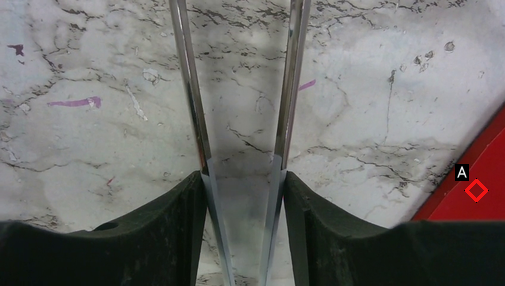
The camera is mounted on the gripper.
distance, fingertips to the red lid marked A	16 centimeters
